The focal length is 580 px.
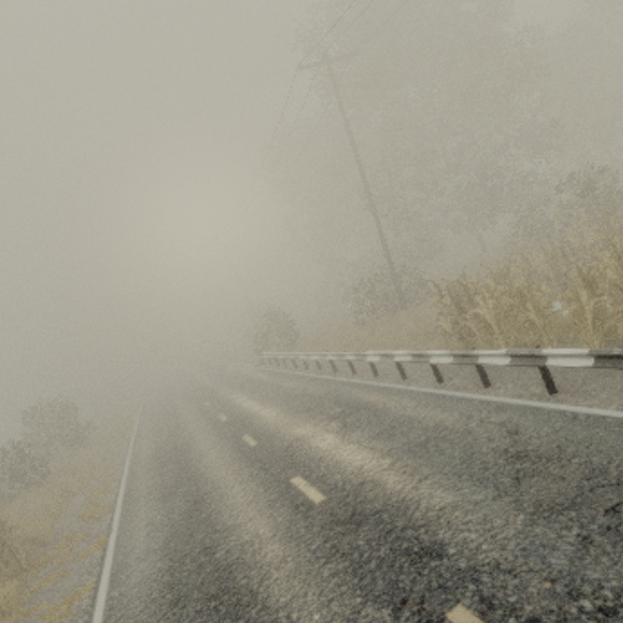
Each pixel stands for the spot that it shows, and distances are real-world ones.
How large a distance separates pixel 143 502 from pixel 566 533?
37.6 ft

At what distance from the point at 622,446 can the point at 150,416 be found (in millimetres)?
29907

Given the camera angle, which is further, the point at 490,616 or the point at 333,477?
the point at 333,477

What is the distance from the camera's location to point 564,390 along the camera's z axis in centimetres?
921

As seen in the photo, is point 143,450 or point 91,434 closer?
point 143,450

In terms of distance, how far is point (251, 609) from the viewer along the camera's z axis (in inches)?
255

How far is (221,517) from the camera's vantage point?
10.2 meters

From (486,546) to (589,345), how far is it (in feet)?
18.1

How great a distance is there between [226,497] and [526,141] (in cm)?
2830

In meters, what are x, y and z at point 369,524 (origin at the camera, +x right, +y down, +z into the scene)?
(0.75, 2.75, 7.13)

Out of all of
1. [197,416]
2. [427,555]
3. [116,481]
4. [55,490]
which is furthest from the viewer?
[197,416]

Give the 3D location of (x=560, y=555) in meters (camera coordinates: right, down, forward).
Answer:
(2.24, 2.19, 4.79)

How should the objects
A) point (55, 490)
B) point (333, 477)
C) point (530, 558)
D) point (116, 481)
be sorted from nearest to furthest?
point (530, 558) < point (333, 477) < point (116, 481) < point (55, 490)

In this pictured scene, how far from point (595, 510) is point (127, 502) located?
502 inches

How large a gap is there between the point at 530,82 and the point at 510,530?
30305 millimetres

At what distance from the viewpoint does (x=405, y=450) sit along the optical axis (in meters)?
9.20

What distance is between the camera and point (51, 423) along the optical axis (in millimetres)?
33687

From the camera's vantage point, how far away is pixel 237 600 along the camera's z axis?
688cm

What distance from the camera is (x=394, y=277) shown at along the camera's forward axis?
27232mm
